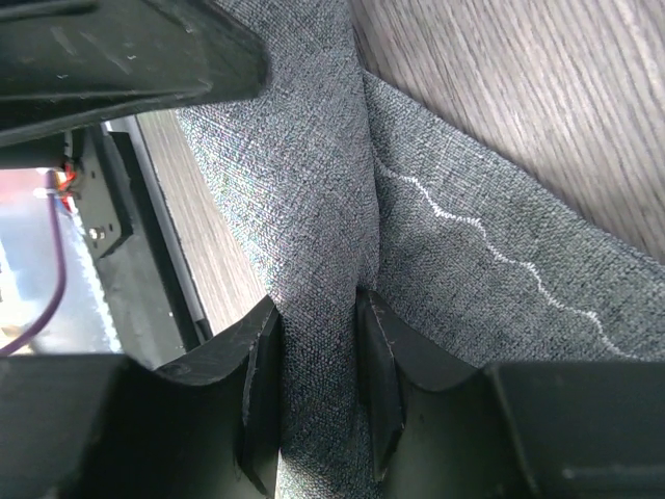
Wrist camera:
Measure the sideways offset of the cloth at (345, 187) from the jaws. (in cm)
Answer:
right by 0.6 cm
2 cm forward along the gripper axis — would that still leave it short of the cloth at (345, 187)? True or false?
Answer:
false
